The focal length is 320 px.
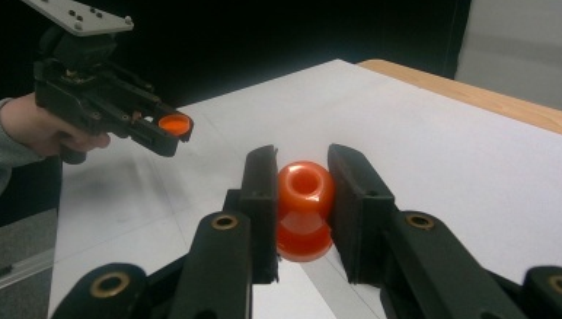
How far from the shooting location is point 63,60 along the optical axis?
24.9 centimetres

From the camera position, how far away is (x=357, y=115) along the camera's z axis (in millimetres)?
429

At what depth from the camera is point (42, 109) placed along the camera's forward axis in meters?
0.264

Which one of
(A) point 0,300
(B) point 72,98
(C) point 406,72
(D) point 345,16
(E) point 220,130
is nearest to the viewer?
(B) point 72,98

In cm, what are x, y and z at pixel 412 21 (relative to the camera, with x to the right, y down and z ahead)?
(46.0, -48.3, 109.9)

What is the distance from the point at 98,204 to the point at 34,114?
0.111m

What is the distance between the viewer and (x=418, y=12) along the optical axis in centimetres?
109.8

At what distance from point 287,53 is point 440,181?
0.652 metres

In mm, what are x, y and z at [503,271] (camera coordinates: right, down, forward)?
(153, 78, 222)

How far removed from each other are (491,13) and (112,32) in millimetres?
1684

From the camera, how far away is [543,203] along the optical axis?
0.268 metres

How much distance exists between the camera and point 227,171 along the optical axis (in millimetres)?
358

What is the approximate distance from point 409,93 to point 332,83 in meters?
0.123

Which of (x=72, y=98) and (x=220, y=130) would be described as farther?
(x=220, y=130)

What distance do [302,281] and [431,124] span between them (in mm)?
265

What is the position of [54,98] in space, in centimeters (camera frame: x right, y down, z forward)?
(-18.4, -5.0, 25.1)

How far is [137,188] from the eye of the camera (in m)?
0.348

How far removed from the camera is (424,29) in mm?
1158

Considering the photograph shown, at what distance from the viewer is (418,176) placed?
0.313 metres

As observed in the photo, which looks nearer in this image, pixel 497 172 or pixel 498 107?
pixel 497 172

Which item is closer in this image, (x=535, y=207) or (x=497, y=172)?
(x=535, y=207)

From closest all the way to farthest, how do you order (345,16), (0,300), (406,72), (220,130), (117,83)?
(117,83), (220,130), (406,72), (345,16), (0,300)

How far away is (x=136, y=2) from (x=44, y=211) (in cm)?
111.1
